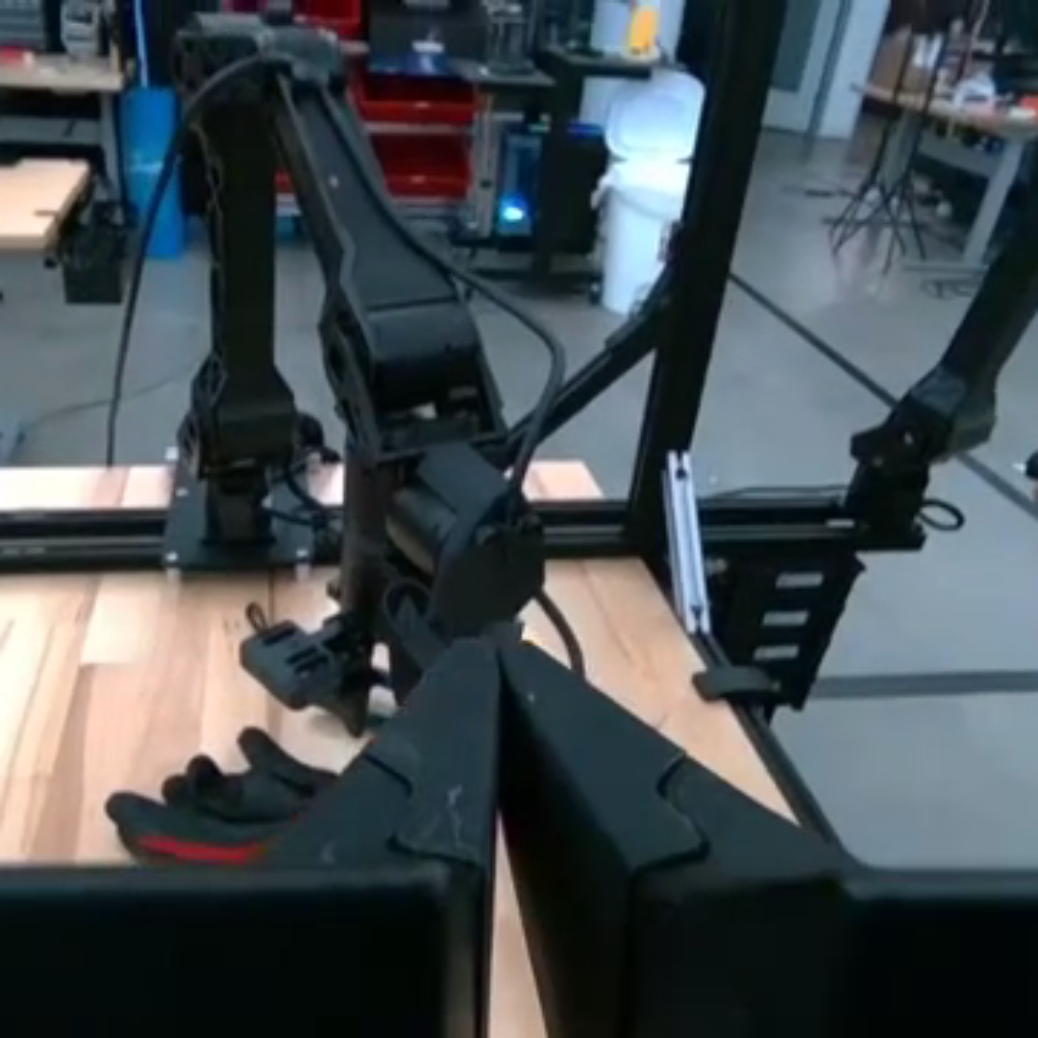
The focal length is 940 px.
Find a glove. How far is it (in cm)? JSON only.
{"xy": [223, 811], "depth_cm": 52.6}
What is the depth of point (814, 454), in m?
3.07
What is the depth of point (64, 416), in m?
2.94
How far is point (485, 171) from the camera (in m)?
4.43
